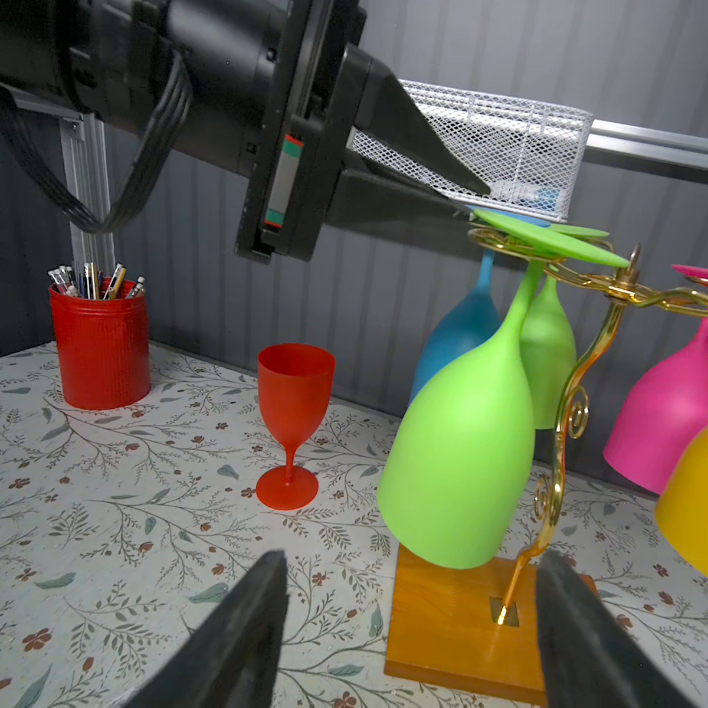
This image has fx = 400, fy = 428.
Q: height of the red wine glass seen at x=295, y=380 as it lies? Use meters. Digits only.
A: 0.165
